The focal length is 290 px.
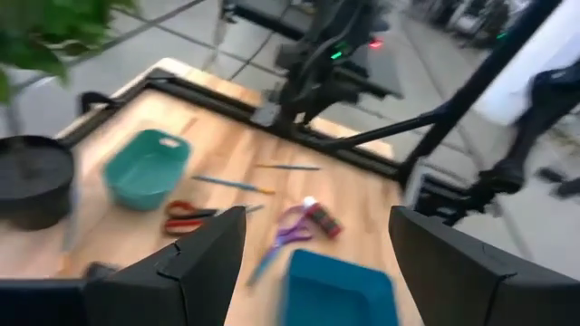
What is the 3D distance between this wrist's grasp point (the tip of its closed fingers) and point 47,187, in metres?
0.442

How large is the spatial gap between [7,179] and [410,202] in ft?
2.558

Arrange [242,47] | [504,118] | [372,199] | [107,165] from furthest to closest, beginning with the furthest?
1. [504,118]
2. [242,47]
3. [372,199]
4. [107,165]

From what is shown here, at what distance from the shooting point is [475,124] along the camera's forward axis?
3634mm

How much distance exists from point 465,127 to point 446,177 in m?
3.082

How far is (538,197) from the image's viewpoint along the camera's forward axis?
2890 mm

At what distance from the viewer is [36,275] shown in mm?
388

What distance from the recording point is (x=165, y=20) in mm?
3009

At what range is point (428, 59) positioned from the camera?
478.1 cm

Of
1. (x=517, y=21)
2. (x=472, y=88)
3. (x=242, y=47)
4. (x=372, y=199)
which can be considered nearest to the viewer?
(x=517, y=21)

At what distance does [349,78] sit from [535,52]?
360.1cm

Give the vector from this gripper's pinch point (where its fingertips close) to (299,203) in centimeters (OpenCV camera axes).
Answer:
(0.5, 6.3, 53.6)

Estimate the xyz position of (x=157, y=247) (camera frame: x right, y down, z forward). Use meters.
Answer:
(-0.218, 0.132, 0.471)

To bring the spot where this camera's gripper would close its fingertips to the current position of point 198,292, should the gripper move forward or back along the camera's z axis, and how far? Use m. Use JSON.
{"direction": "back", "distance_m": 0.043}

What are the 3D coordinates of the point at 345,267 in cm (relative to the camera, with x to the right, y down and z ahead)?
(9.0, 17.2, 49.7)

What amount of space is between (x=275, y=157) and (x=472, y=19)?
5.527m

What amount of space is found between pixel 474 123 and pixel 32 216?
4227 mm

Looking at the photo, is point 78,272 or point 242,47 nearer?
point 78,272

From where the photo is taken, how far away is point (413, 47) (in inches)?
196.11

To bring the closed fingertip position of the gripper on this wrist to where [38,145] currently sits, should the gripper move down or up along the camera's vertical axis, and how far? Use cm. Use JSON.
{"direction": "up", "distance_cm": 5.0}

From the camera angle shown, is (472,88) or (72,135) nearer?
(72,135)

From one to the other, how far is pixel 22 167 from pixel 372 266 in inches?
23.43

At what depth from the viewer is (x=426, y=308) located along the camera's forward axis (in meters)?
0.083

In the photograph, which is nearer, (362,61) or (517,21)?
(517,21)

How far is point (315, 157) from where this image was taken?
2.582 feet

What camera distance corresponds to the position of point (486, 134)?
139.05 inches

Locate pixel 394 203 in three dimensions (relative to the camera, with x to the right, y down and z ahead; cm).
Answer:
(26.5, 9.7, 76.1)
